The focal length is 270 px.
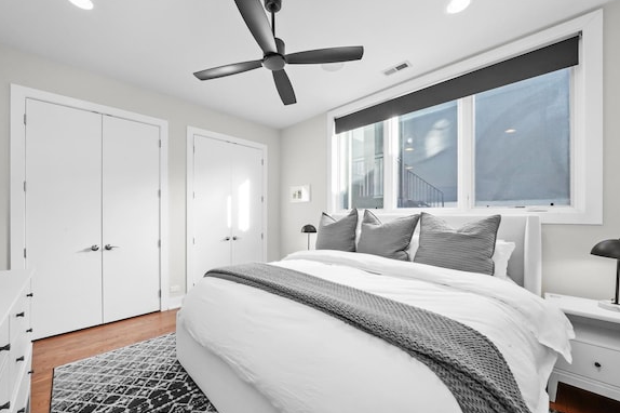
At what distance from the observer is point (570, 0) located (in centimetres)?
205

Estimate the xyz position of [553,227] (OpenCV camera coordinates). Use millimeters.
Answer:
(1925, 173, 2257)

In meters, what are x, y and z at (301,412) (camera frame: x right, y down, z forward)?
(-0.03, 0.69, 0.89)

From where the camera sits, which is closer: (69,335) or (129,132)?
(69,335)

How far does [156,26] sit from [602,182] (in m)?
3.54

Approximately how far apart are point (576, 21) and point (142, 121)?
4062 mm

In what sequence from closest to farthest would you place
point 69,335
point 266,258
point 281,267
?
point 281,267 < point 69,335 < point 266,258

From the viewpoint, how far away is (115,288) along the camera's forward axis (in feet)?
9.29

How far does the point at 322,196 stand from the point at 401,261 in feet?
6.36

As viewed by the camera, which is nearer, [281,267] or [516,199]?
[281,267]

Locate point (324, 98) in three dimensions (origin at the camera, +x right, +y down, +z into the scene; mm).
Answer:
(174, -1375, 3554)

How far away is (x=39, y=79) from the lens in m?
2.45

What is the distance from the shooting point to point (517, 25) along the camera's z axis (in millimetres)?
2282

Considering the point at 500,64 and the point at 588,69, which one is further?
the point at 500,64

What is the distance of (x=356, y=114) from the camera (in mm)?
3651

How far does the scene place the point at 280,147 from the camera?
471 centimetres

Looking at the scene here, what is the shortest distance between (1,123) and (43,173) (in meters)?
0.49

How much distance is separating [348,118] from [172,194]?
2.51 meters

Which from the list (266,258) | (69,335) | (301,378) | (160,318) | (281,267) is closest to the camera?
(301,378)

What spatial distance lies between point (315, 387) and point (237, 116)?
12.6ft

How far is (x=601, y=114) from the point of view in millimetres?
2091

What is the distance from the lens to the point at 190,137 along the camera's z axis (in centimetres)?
350

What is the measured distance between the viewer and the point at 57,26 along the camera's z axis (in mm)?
2092
